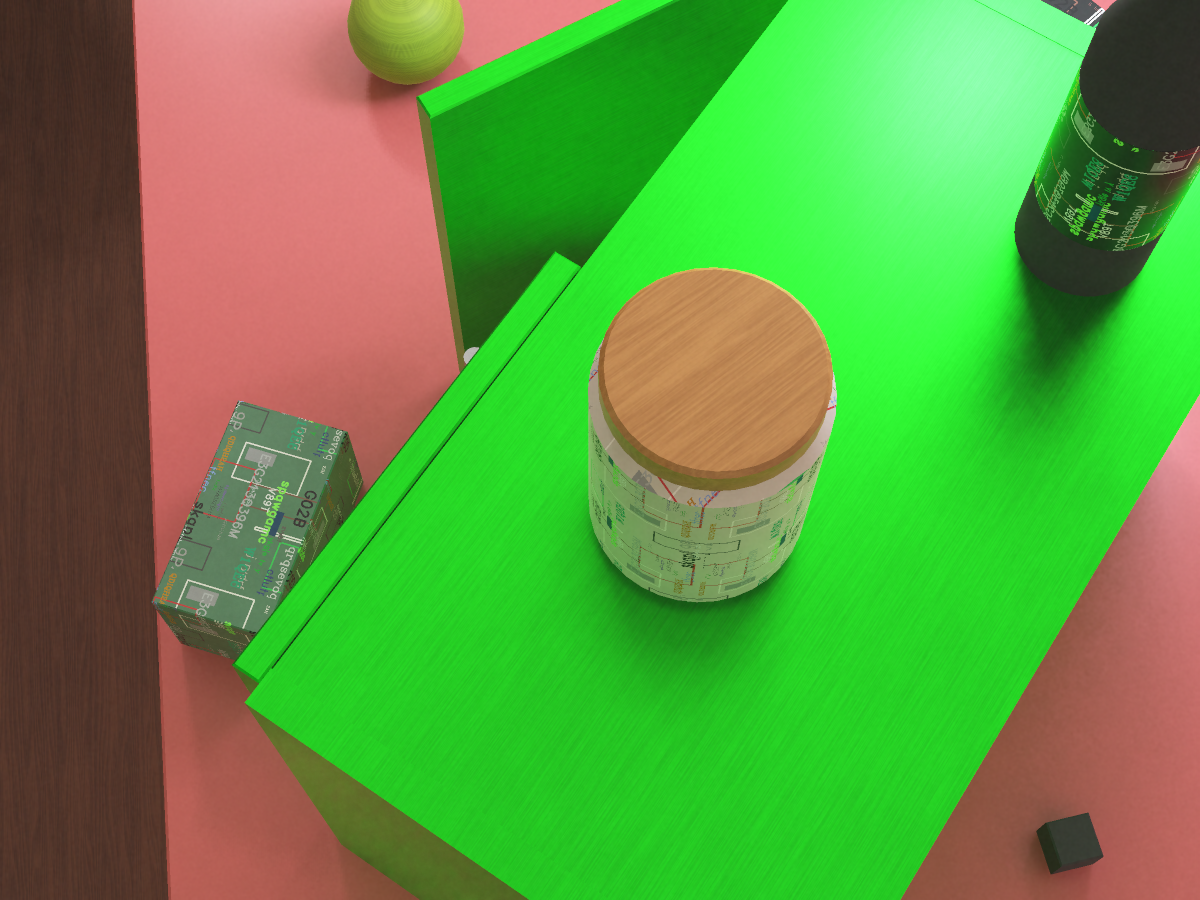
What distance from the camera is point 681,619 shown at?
71.5cm

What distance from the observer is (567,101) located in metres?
0.86

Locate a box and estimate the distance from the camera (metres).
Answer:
[255,526], 0.963 metres

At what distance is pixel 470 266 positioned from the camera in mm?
949

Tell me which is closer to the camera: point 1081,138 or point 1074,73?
point 1081,138

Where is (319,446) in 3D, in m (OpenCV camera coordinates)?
(-0.156, -0.002, 0.982)

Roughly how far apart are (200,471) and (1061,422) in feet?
1.75

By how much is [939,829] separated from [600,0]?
69.8 centimetres

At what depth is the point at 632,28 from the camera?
0.84 m

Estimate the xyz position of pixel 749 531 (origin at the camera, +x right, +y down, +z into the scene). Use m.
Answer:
(0.055, 0.030, 0.644)

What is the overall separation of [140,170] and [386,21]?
189 mm

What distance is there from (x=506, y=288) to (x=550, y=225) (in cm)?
5.3

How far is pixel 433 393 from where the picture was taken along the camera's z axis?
107.9cm

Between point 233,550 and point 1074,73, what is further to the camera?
point 233,550

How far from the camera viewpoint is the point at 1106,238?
0.73 meters

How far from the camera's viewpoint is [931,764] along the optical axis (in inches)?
27.23

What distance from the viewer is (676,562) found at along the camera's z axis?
26.48 inches

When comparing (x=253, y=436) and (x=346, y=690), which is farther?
(x=253, y=436)
